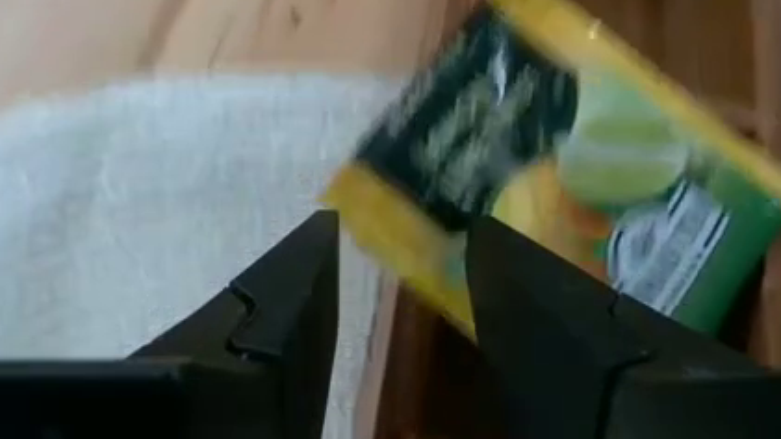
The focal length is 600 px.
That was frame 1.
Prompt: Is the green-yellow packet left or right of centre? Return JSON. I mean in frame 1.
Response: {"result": "right"}

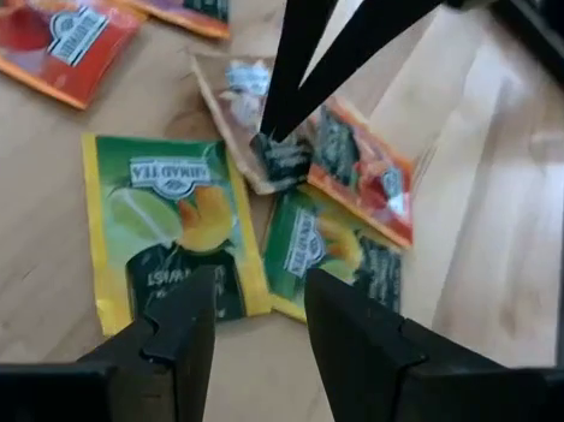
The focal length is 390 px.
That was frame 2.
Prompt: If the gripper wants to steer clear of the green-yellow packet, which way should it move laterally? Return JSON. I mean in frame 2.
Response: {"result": "right"}

